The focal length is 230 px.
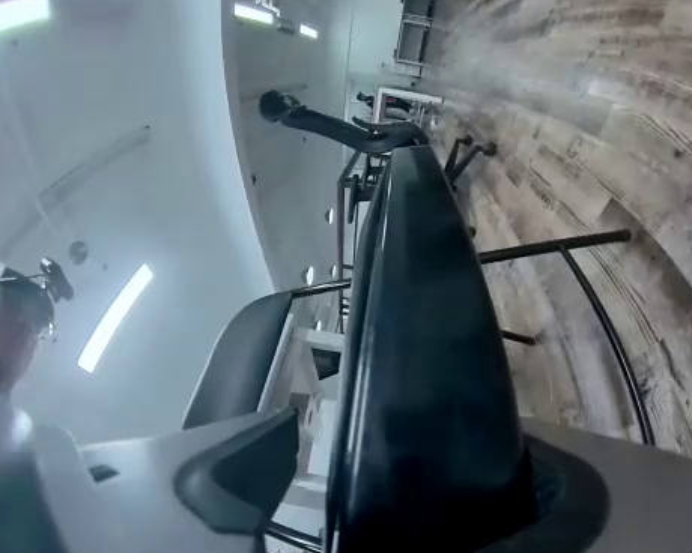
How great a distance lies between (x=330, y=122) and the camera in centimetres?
102.4

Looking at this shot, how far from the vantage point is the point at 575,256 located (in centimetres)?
38.3

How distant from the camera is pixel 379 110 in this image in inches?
92.54

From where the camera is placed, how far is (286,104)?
1.041 meters
